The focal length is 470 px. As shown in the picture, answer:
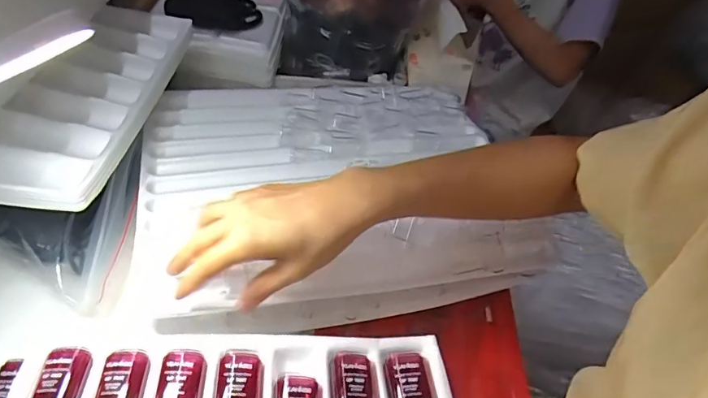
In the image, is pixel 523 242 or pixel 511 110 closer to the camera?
pixel 523 242

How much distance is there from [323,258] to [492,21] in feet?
2.92

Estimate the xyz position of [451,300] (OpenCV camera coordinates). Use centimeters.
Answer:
(9.4, 9.9, 46.5)

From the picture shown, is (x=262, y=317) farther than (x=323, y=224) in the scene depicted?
Yes

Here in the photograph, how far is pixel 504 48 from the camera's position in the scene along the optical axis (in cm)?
106.3

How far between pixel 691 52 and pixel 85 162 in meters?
1.57

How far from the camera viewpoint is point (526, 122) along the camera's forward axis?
3.804 ft

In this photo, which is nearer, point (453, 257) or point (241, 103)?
point (453, 257)

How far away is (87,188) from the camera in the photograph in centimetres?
37.1

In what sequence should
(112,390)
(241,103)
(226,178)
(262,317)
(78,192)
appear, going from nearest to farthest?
(112,390) < (78,192) < (262,317) < (226,178) < (241,103)

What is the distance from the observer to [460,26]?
0.69 meters

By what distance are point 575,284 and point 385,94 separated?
1.296 feet

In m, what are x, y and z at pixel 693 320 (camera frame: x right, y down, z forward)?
(0.187, 0.068, 0.274)

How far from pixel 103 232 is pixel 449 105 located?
16.89 inches

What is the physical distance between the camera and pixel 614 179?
1.272 feet

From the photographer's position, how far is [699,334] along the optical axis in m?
0.27

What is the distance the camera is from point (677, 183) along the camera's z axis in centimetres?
28.6

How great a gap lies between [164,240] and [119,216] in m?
0.06

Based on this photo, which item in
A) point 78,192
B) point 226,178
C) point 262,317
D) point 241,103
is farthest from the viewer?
point 241,103

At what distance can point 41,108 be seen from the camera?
43.0cm

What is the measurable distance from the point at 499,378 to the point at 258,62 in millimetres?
476

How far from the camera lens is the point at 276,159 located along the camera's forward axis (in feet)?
1.66

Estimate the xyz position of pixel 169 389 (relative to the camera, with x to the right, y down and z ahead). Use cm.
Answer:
(-12.7, 13.1, 31.2)
